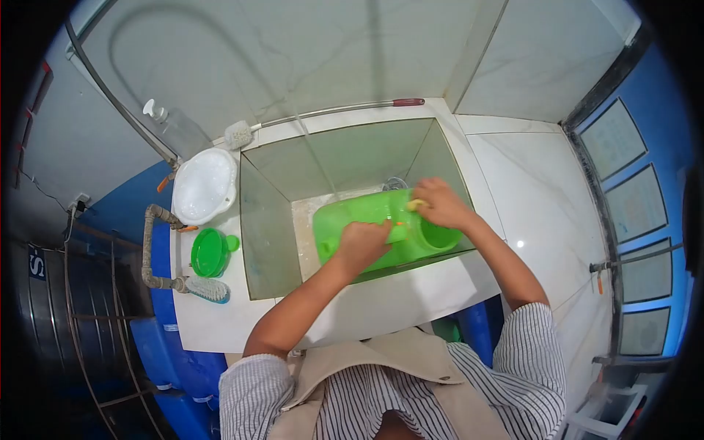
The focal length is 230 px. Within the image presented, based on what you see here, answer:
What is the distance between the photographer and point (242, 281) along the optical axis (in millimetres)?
470

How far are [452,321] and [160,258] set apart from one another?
1212 mm

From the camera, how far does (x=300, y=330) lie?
0.317 meters

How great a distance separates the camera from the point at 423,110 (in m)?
0.596

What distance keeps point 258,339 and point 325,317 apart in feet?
0.581

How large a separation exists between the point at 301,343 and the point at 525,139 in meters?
0.910

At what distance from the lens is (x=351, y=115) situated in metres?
0.584

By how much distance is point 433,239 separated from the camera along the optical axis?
0.584 meters

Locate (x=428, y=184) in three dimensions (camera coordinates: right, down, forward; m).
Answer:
(0.141, -0.068, 0.421)

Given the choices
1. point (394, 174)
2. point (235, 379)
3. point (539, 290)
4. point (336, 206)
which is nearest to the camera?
point (235, 379)

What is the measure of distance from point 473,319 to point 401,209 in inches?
23.16

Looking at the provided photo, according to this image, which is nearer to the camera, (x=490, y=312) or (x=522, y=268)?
(x=522, y=268)

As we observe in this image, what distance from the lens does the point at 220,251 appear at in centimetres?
44.9

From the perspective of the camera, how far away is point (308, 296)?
1.102 ft

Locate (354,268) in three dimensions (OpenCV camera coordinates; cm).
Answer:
(-0.2, 7.9, 36.1)

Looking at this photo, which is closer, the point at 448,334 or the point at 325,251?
the point at 325,251

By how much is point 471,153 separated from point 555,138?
0.465m

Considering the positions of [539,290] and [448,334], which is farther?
[448,334]

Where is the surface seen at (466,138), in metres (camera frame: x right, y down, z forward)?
(0.329, -0.240, 0.584)

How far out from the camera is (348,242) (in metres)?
0.379

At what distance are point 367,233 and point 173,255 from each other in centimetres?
54.7

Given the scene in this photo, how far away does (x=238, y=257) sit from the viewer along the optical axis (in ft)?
1.587

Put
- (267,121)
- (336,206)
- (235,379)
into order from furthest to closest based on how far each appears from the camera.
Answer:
(267,121) → (336,206) → (235,379)
